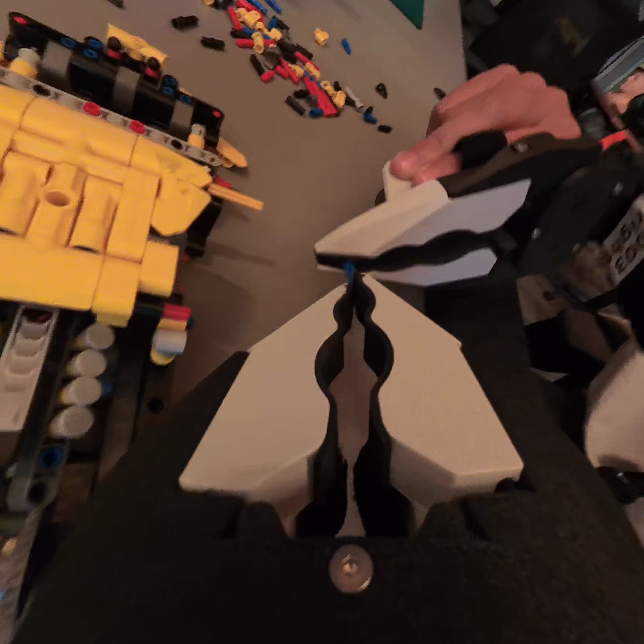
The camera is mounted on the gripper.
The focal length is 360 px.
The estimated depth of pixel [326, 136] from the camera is 29.2 cm.
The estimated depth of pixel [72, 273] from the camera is 9.1 cm.
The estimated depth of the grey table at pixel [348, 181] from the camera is 28.0 cm.
